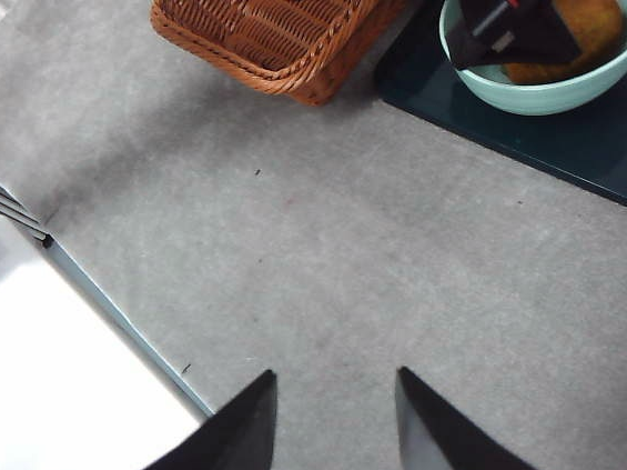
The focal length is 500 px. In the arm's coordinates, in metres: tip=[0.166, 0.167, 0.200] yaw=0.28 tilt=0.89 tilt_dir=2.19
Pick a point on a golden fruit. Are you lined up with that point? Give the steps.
Golden fruit: at (575, 33)
Going straight down, the gripper lands at: (461, 455)
Offset right in the image ≈ 0.095 m
Offset up in the image ≈ 0.212 m
Image right, in the arm's axes = (cos(yaw), sin(yaw)) = (cos(0.28), sin(0.28)) = (0.961, 0.276)
Image up, in the arm's axes = (-sin(yaw), cos(yaw)) = (-0.276, 0.961)
Move = offset right × image right + offset up × image up = 0.095 × (0.961, 0.276) + 0.212 × (-0.276, 0.961) = (0.033, 0.230) m
New position = tip + move = (0.166, 0.167) + (0.033, 0.230) = (0.199, 0.397) m
Distance to move = √(0.033² + 0.230²) = 0.232 m
Lined up (within 0.02 m)? 0.232 ≥ 0.02, so no
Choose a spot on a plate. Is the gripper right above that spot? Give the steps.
Plate: at (625, 146)
Going straight down, the gripper lands at: (461, 455)
Offset right in the image ≈ 0.115 m
Offset up in the image ≈ 0.168 m
Image right, in the arm's axes = (cos(yaw), sin(yaw)) = (cos(0.28), sin(0.28)) = (0.961, 0.276)
Image up, in the arm's axes = (-sin(yaw), cos(yaw)) = (-0.276, 0.961)
Move = offset right × image right + offset up × image up = 0.115 × (0.961, 0.276) + 0.168 × (-0.276, 0.961) = (0.064, 0.193) m
New position = tip + move = (0.166, 0.167) + (0.064, 0.193) = (0.230, 0.360) m
Distance to move = √(0.064² + 0.193²) = 0.203 m
Lined up (within 0.02 m)? 0.203 ≥ 0.02, so no
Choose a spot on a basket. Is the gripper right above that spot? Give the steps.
Basket: at (271, 38)
Going straight down, the gripper lands at: (461, 455)
Offset right in the image ≈ -0.119 m
Offset up in the image ≈ 0.334 m
Image right, in the arm's axes = (cos(yaw), sin(yaw)) = (cos(0.28), sin(0.28)) = (0.961, 0.276)
Image up, in the arm's axes = (-sin(yaw), cos(yaw)) = (-0.276, 0.961)
Move = offset right × image right + offset up × image up = -0.119 × (0.961, 0.276) + 0.334 × (-0.276, 0.961) = (-0.207, 0.288) m
New position = tip + move = (0.166, 0.167) + (-0.207, 0.288) = (-0.041, 0.455) m
Distance to move = √((-0.207)² + 0.288²) = 0.355 m
Lined up (within 0.02 m)? 0.355 ≥ 0.02, so no
